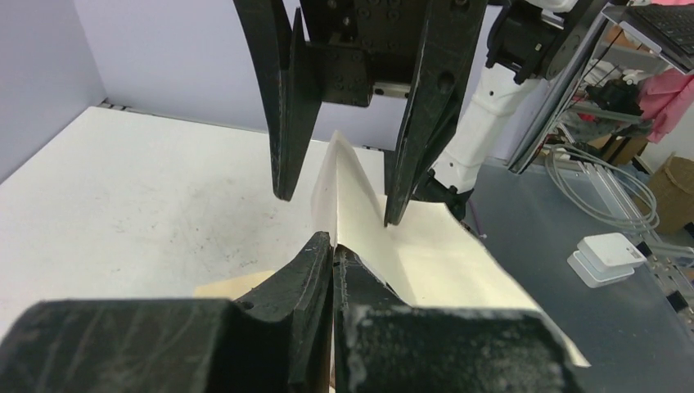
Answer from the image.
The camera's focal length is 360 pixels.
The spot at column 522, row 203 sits 0.802 meters from the camera.
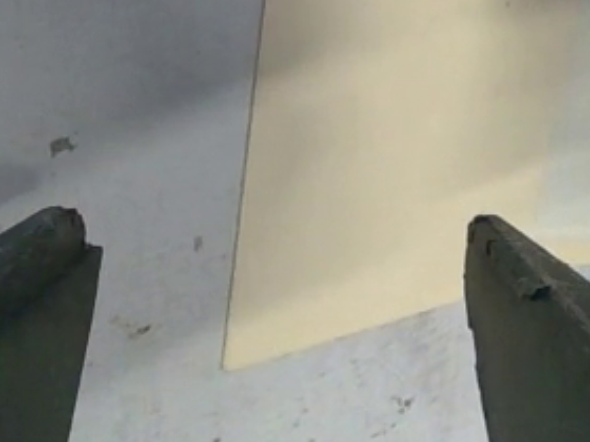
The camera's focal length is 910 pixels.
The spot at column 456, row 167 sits 0.226 meters from the camera.
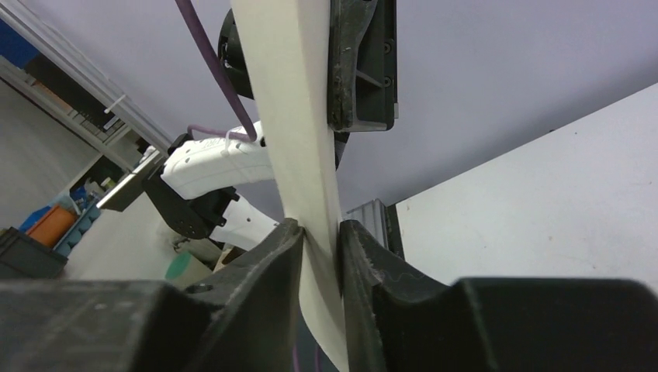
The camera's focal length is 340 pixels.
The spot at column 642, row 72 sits 0.612 meters from the camera.
